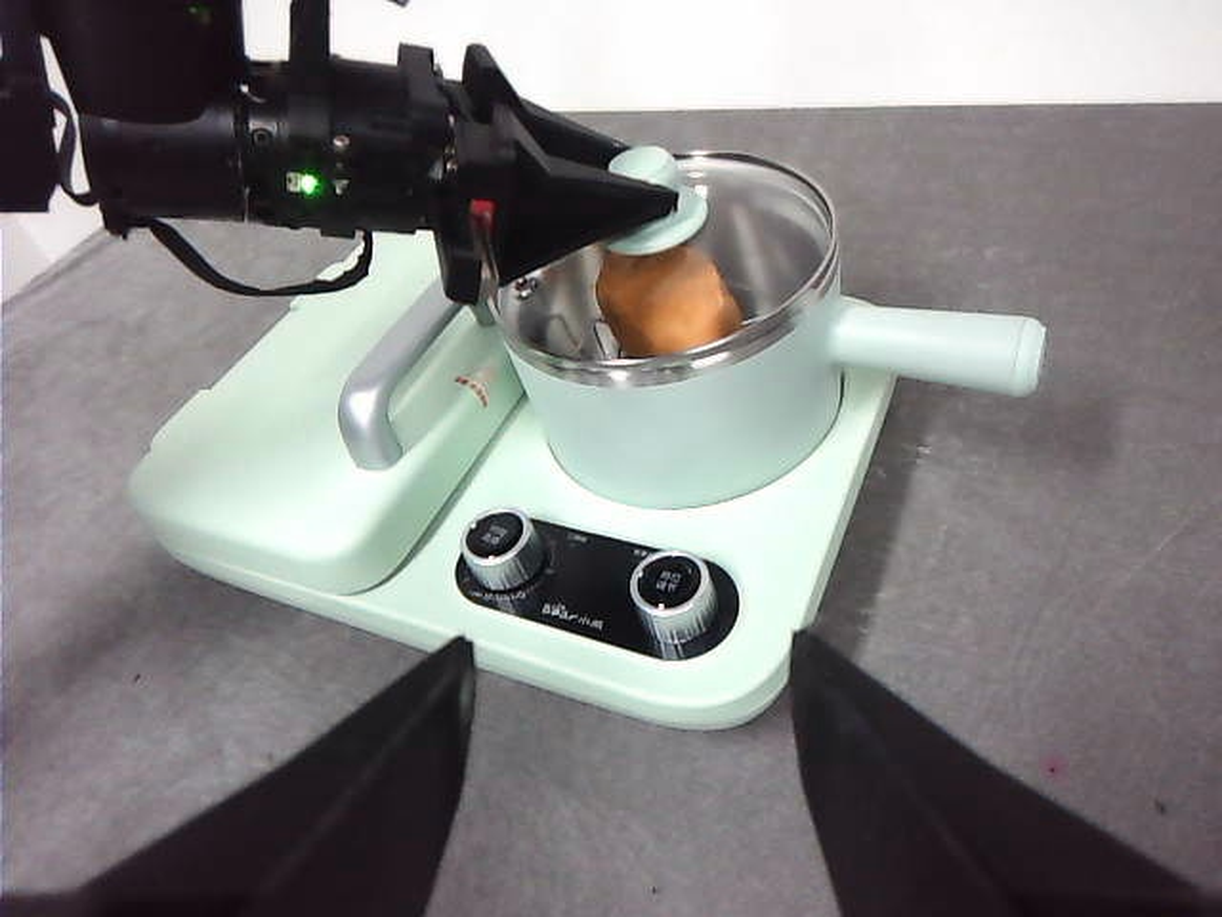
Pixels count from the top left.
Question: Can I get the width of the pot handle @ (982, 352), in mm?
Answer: About 29 millimeters

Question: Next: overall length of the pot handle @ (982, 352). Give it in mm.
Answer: About 81 millimeters

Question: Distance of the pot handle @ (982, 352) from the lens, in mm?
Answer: About 339 millimeters

